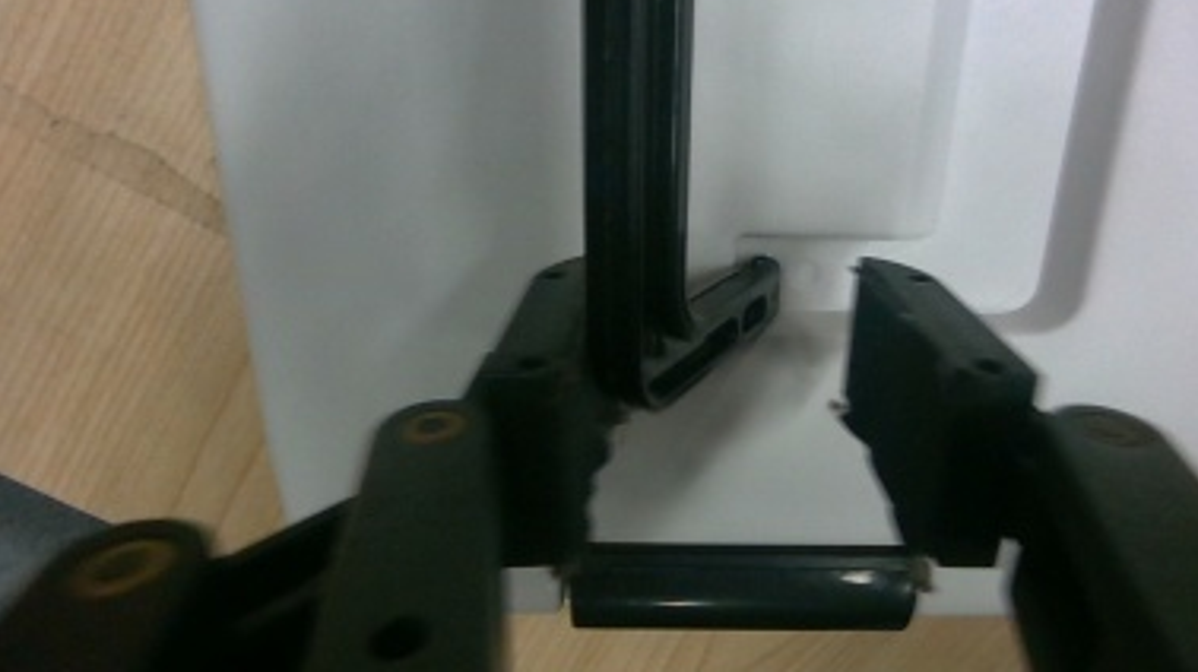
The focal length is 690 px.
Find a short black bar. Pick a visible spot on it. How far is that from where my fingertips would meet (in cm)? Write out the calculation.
Where the fingertips would meet: at (724, 337), depth ≈ 11.4 cm
Short black bar: at (740, 591), depth ≈ 13.1 cm
Ahead = object depth - fingertip depth = 13.1 - 11.4 = 1.7 cm
Right of the fingertips ≈ 0.5 cm
Down from the fingertips ≈ 5.0 cm
Distance = sqrt(ahead^2 + right^2 + down^2) = sqrt(1.7^2 + 0.5^2 + 5.0^2) = 5.3 cm
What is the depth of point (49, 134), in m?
0.130
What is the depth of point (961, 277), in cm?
11.9
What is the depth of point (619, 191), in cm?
6.1
